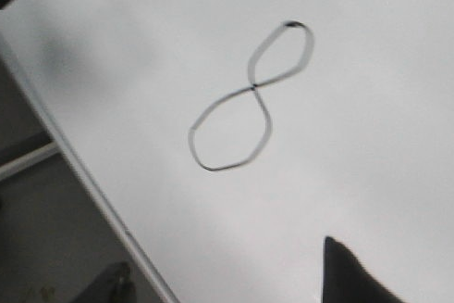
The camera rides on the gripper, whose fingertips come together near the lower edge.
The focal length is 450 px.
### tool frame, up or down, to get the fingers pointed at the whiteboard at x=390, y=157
down

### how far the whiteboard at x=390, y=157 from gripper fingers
23.3 cm

